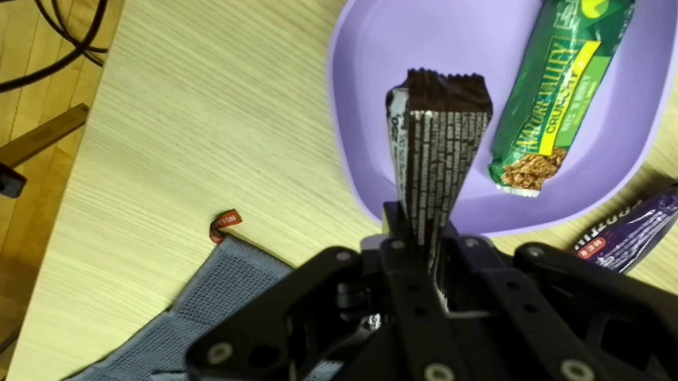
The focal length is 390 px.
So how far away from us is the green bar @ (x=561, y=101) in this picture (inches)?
roughly 8.4 in
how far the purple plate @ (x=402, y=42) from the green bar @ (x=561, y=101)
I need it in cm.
roughly 9.5 cm
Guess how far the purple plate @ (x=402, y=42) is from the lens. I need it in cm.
roughly 23.2 cm
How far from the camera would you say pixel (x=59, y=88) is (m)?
roughly 1.044 m
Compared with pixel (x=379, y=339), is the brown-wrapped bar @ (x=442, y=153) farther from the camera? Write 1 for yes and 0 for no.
1
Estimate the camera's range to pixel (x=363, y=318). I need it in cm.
roughly 12.4 cm
